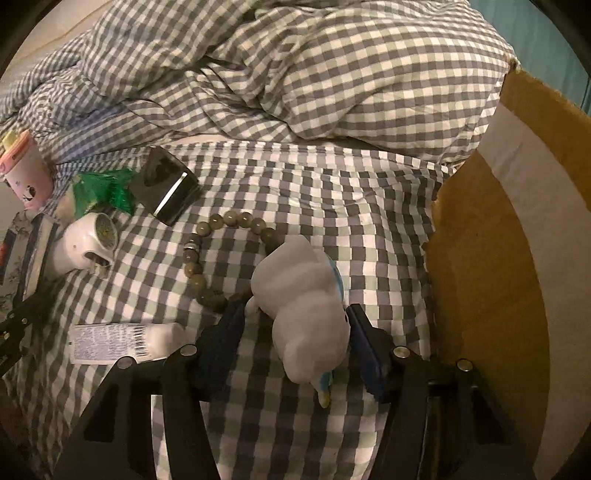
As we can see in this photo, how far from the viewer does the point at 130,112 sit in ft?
0.701

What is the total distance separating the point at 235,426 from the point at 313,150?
240mm

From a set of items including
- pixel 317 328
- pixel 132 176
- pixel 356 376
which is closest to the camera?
pixel 317 328

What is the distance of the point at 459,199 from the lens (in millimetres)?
94

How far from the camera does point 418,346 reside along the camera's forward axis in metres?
0.113

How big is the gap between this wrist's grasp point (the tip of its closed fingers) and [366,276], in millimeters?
53

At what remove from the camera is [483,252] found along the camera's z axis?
0.251ft

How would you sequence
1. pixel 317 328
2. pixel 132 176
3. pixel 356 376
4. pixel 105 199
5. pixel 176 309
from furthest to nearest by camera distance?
pixel 132 176
pixel 105 199
pixel 176 309
pixel 356 376
pixel 317 328

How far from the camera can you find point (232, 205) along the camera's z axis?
0.595 feet

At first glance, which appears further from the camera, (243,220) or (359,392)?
(243,220)

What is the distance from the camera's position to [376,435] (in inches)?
3.36

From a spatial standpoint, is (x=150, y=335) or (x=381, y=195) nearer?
(x=150, y=335)

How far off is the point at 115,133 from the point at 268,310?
1.096 feet

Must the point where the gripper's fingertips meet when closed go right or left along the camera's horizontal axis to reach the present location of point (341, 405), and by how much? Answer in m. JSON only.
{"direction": "right", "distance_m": 0.025}

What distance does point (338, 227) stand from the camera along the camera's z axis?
0.547 ft

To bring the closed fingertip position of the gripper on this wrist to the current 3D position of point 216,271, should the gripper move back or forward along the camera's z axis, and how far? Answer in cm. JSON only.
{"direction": "forward", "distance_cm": 1.9}

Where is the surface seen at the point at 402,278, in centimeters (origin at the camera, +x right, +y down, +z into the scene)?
(7.5, 2.1, 14.8)

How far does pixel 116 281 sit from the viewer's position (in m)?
0.137

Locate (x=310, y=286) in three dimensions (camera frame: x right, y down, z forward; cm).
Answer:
(0.7, 1.7, 10.0)

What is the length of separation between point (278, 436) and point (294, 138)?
0.858 ft

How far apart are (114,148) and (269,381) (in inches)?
14.23

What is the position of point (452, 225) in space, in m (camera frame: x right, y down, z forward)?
(0.084, -0.012, 0.101)

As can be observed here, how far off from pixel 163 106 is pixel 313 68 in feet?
0.631

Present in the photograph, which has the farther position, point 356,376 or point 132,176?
point 132,176

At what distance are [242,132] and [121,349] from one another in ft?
0.794

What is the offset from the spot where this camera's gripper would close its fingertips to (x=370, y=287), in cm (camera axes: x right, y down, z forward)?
(4.8, -1.0, 1.4)

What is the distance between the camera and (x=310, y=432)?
3.68 inches
